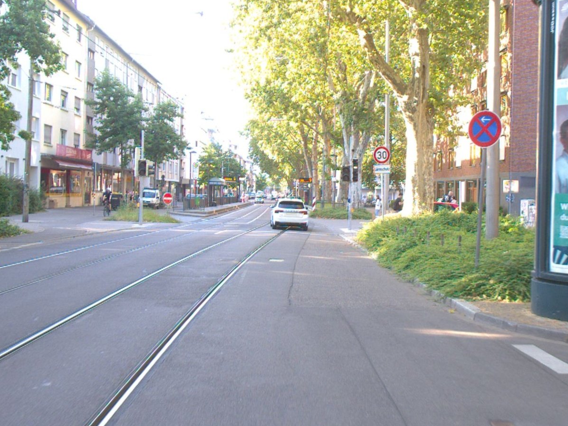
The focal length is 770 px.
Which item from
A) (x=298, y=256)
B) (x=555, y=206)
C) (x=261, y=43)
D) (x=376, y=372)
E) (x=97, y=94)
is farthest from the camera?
(x=97, y=94)

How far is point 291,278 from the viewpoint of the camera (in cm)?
1454

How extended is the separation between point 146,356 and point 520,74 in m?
51.6

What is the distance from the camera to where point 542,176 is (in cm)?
993

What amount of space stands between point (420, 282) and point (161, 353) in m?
7.77

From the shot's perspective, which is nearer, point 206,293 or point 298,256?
point 206,293

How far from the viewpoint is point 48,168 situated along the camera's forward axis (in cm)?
5617

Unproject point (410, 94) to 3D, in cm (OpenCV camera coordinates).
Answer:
(462, -412, 2780)

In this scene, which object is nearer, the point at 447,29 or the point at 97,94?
the point at 447,29

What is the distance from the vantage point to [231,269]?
640 inches

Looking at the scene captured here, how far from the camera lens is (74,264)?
16474mm

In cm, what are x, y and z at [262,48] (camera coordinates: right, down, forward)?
(-81, -585, 2853)

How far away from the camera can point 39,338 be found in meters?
8.30

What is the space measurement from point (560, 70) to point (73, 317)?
22.5 feet

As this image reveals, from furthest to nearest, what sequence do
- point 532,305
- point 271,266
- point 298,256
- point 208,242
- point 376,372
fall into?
point 208,242 → point 298,256 → point 271,266 → point 532,305 → point 376,372

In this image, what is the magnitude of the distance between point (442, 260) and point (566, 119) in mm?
4764

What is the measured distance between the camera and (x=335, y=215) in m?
51.8

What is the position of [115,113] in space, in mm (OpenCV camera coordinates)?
(-12944, -7317, 59359)

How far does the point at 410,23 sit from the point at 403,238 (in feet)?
37.6

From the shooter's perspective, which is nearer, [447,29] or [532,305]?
[532,305]

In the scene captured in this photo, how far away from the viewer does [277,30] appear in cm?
2872

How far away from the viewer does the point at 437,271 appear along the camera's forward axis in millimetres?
13525

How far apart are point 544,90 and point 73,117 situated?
56.0 meters
